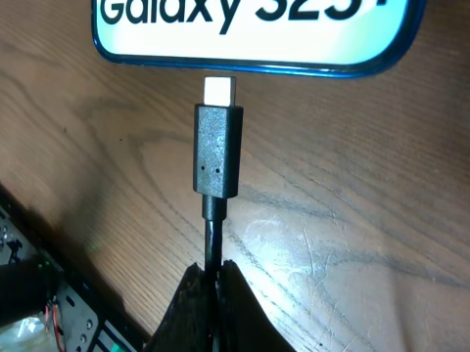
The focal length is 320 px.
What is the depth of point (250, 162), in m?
0.267
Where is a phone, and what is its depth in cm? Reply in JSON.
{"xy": [329, 38], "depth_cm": 5.4}
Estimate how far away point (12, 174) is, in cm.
45.1
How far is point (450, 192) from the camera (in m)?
0.198
